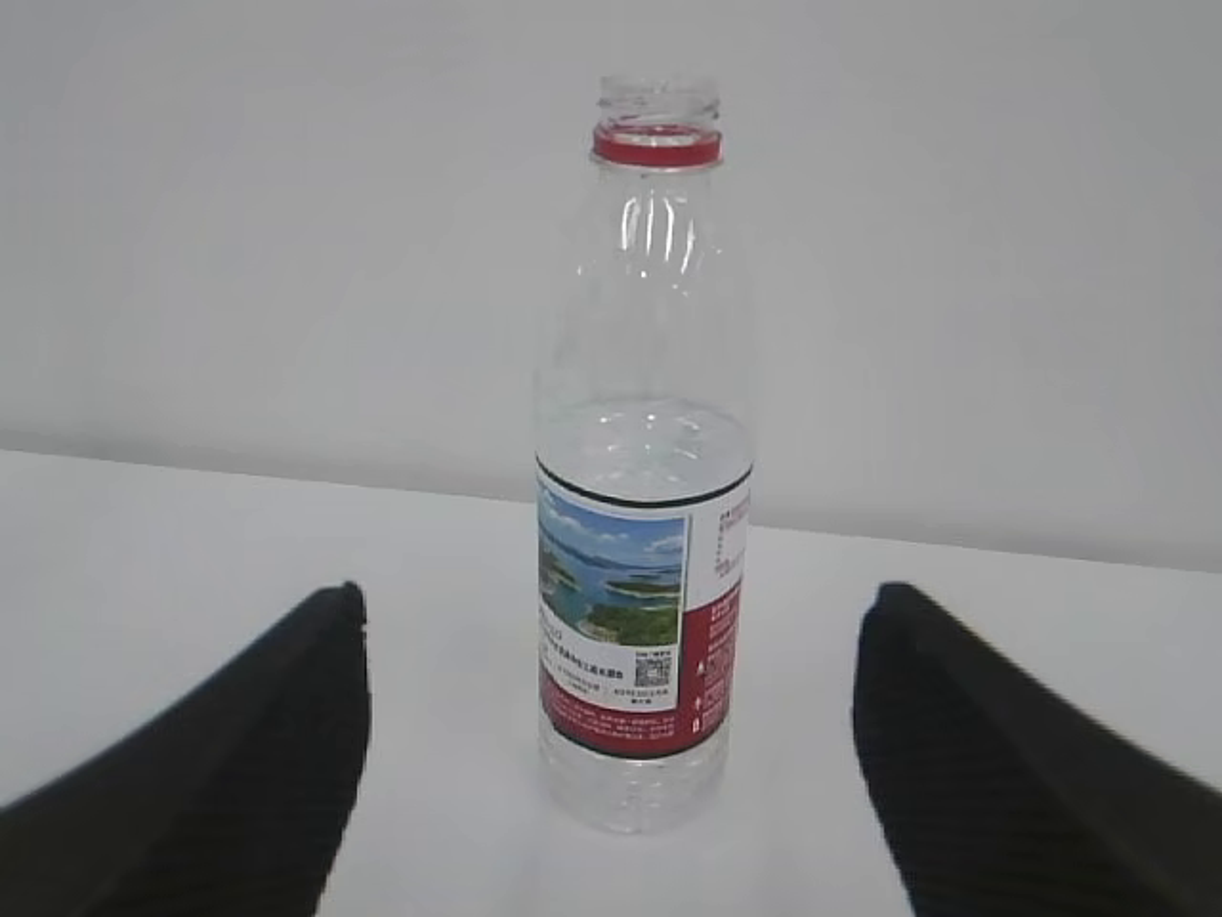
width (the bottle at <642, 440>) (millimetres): 58
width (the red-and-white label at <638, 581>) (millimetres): 58
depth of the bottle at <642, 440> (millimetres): 241
